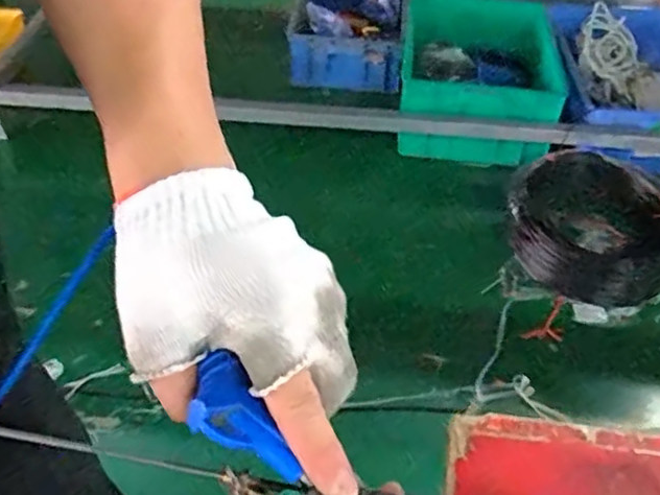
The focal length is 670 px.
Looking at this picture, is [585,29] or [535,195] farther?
[585,29]

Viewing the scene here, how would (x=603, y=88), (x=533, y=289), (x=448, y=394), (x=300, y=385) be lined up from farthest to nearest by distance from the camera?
(x=603, y=88)
(x=533, y=289)
(x=448, y=394)
(x=300, y=385)

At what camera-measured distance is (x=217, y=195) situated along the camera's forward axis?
0.322 m

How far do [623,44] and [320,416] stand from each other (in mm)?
2016

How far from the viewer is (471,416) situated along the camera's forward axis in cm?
36.1

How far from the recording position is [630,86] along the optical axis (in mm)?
1895

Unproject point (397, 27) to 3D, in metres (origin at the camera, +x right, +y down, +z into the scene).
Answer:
(0.213, -0.693, 2.092)

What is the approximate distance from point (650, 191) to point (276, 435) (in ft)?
4.896

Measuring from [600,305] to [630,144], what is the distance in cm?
51.7

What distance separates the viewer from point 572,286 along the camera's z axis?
4.708ft

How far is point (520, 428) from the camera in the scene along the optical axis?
1.161ft

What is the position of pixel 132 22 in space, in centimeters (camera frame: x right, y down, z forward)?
(-9.9, -11.2, 34.0)

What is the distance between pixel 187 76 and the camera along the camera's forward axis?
1.166 feet

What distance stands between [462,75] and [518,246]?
0.648 m

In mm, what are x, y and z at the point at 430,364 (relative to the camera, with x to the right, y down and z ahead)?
(191, 223, 1254)

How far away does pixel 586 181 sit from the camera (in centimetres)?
162.0

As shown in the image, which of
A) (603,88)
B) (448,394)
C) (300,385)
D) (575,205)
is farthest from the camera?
(603,88)

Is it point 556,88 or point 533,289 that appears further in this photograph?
point 556,88

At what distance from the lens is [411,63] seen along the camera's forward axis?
1.897 metres

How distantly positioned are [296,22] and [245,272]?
1.847 metres

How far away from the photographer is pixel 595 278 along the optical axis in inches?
58.37

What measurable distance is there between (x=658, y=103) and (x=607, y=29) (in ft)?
1.126
